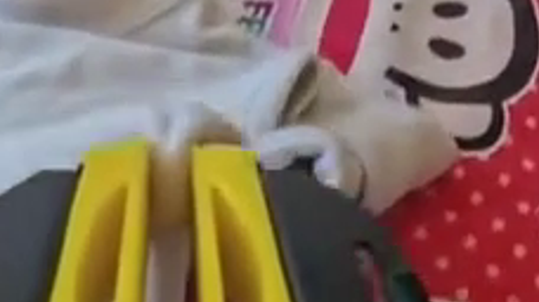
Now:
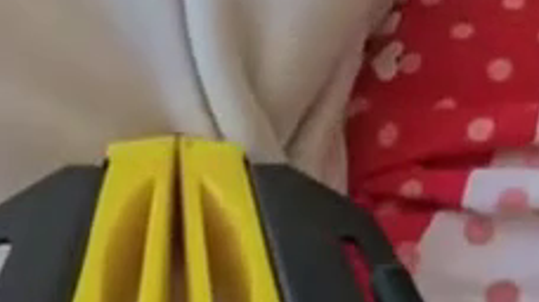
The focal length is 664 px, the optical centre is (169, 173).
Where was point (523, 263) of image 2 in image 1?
out of view
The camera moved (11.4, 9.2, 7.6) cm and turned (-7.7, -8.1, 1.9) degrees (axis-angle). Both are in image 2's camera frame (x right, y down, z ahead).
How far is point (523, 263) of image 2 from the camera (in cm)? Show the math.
In image 1: out of view, so can't triangulate
Depth: about 16.3 cm
